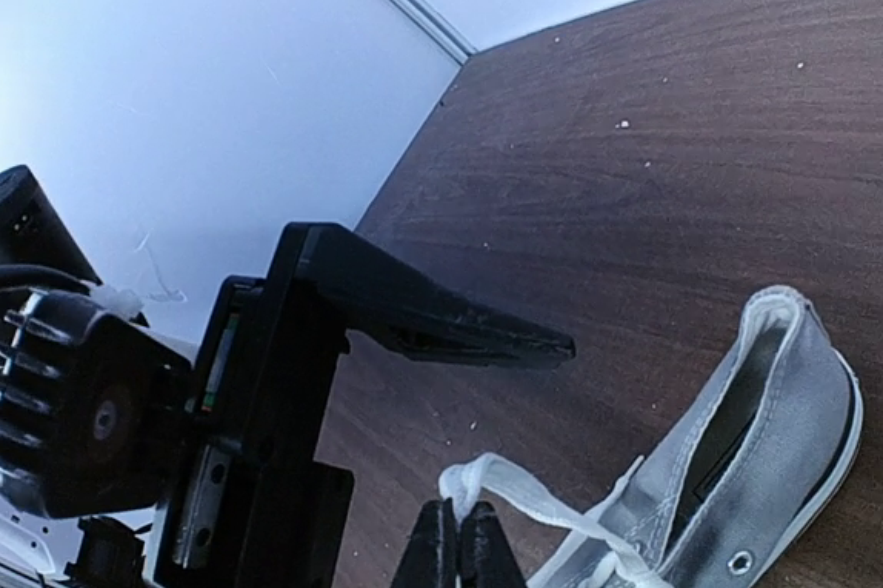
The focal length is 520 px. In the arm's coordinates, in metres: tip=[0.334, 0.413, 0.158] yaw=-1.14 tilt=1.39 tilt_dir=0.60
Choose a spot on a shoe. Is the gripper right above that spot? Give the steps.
Shoe: at (708, 511)
Spot straight below the gripper: (622, 570)
Offset right in the picture ~ 0.023 m
Offset up in the picture ~ 0.014 m
Picture right, in the arm's axes = (cos(yaw), sin(yaw)) = (cos(-1.14), sin(-1.14)) = (0.418, -0.909)
Picture up, in the arm's axes = (-sin(yaw), cos(yaw)) = (0.909, 0.418)
Move = offset right * picture right + offset up * picture up = 0.023 * (0.418, -0.909) + 0.014 * (0.909, 0.418) = (0.022, -0.015) m
Target = tip + move = (0.334, 0.413) + (0.022, -0.015) = (0.356, 0.398) m
Distance to move = sqrt(0.022**2 + (-0.015)**2) = 0.027 m
Lined up (within 0.02 m)? 0.027 >= 0.02, so no
